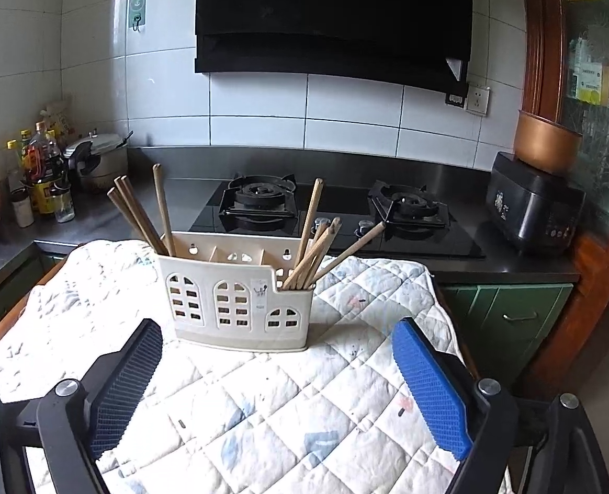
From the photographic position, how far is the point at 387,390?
376 millimetres

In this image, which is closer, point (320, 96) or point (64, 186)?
point (64, 186)

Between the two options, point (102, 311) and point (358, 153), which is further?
point (358, 153)

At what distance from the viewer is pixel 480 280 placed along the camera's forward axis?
700mm

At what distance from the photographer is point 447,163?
110.6 centimetres

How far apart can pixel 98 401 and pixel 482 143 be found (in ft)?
4.323

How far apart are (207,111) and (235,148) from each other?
170mm

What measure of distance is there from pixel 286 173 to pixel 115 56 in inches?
31.43

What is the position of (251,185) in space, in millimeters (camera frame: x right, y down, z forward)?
(-154, -181, 933)

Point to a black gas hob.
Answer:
(328, 215)

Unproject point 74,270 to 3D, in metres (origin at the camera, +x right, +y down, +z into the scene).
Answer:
(-0.460, 0.052, 0.526)

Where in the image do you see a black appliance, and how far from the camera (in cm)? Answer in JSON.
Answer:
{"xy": [532, 205], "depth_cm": 70.5}

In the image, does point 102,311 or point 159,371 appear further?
point 102,311

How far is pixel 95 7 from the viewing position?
2.516ft

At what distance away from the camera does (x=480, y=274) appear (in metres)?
0.691

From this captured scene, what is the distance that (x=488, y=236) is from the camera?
854mm

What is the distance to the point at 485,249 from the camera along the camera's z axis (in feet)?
2.575

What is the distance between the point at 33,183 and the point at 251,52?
0.790 metres

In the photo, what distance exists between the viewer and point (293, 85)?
978mm
